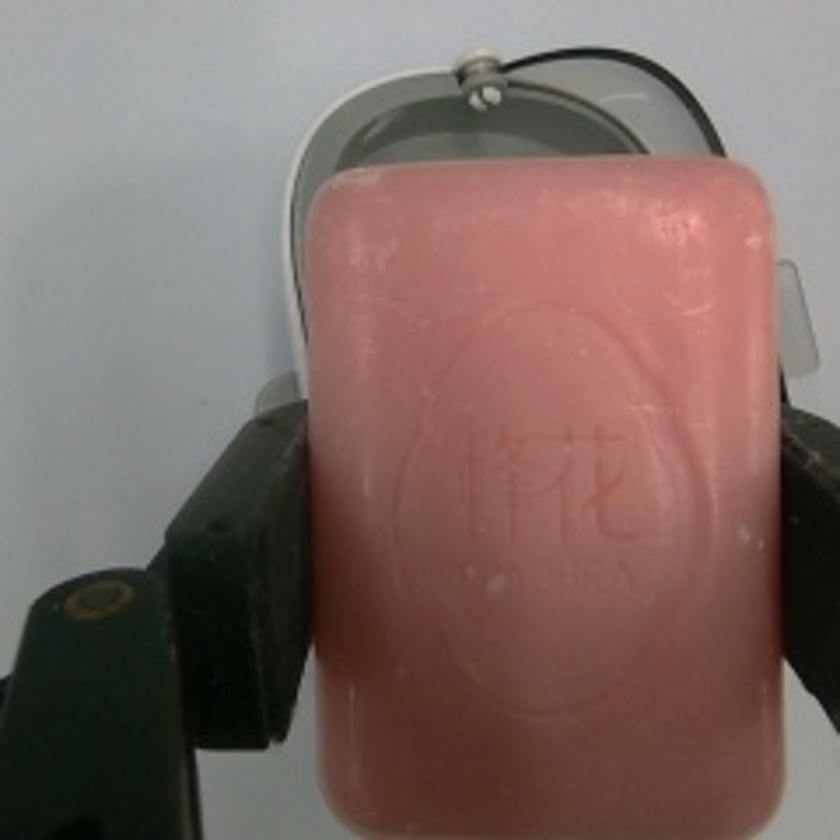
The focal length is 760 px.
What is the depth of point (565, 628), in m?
0.079
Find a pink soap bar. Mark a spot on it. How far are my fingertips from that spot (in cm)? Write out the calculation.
Where the fingertips would meet: at (531, 463), depth ≈ 11.2 cm
Pink soap bar: at (540, 323), depth ≈ 7.8 cm
Forward = object depth - fingertip depth = 7.8 - 11.2 = -3.4 cm
Right of the fingertips ≈ -0.2 cm
Down from the fingertips ≈ -1.6 cm
Distance = sqrt(forward^2 + right^2 + down^2) = sqrt((-3.4)^2 + (-0.2)^2 + (-1.6)^2) = 3.8 cm
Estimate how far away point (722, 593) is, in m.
0.080
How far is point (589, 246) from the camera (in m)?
0.078
